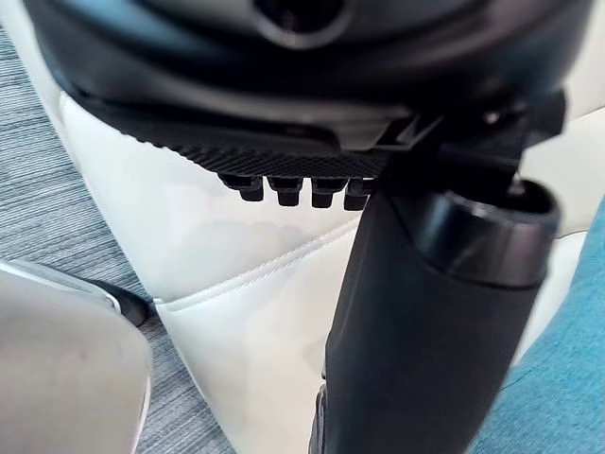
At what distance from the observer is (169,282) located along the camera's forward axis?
0.233m

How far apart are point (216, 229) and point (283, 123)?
192 mm

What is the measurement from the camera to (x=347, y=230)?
10.87 inches

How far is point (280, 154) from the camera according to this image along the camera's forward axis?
2.62 inches

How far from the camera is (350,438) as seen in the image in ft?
0.227

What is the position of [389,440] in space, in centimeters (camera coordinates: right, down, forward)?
(1.7, 4.4, 6.3)

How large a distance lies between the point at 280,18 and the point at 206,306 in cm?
22.8

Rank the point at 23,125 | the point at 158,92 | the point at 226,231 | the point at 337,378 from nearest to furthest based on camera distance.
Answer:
the point at 158,92, the point at 337,378, the point at 226,231, the point at 23,125

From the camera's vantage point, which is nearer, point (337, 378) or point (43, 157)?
point (337, 378)

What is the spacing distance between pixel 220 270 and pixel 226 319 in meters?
0.041

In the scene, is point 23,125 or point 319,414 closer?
point 319,414

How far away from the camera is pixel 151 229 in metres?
0.226

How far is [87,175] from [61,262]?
38.4 centimetres

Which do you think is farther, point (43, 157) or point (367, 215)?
point (43, 157)

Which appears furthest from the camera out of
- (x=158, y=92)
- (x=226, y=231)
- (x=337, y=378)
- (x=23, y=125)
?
(x=23, y=125)

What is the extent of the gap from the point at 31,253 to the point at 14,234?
4.1 cm

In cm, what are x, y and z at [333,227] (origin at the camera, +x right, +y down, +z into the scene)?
(1.8, -1.4, 27.0)

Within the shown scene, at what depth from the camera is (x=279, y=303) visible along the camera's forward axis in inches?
9.54

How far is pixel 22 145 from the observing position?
489mm

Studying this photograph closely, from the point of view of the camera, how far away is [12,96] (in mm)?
488

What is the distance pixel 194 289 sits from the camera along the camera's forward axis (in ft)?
0.760

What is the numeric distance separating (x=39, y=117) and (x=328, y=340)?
2.321 ft

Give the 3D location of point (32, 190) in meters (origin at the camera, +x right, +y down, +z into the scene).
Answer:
(-0.496, -0.091, 0.490)
